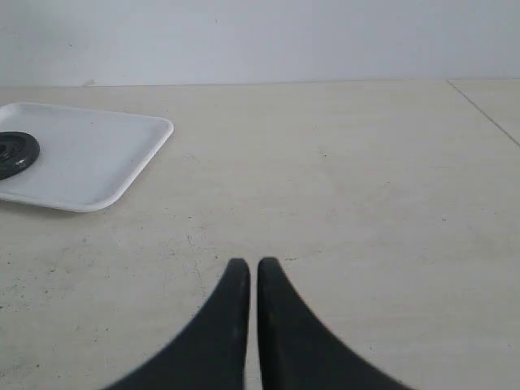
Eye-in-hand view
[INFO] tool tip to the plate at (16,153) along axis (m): 0.341
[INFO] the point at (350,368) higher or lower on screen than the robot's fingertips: lower
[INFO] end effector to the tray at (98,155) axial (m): 0.368
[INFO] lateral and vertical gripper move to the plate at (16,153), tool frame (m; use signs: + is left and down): (0.271, 0.063)
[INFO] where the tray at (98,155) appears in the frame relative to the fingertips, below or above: above
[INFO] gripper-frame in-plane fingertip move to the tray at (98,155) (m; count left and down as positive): (0.190, 0.073)
